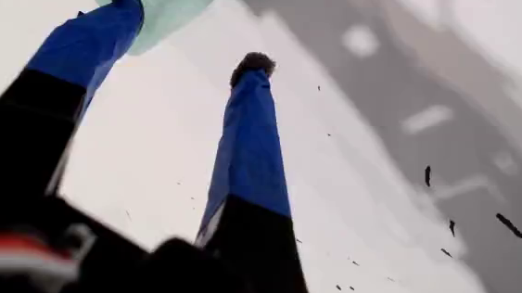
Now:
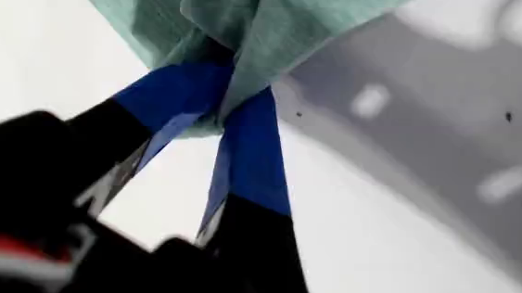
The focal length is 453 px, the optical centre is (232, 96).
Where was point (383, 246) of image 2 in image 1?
[288, 155]
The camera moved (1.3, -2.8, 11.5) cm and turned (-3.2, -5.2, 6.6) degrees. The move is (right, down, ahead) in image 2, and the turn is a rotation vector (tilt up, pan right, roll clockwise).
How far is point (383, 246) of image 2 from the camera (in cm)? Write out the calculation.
Match in image 1: (288, 155)
Lens distortion: small
Without the rotation = (288, 155) rotated by (3.2, 5.2, -6.6) degrees = (335, 121)
Disparity in y = 121 − 246 = -125 px
Pixels from centre = 121 − 96 = 25 px
Depth = (focal length × move down − pixels from centre × move ahead) / disparity = (453 × (-2.8) − 25 × 11.5) / (-125) = (-1268.4 − 287.5) / (-125) = -1555.9 / (-125) = 12.4 cm
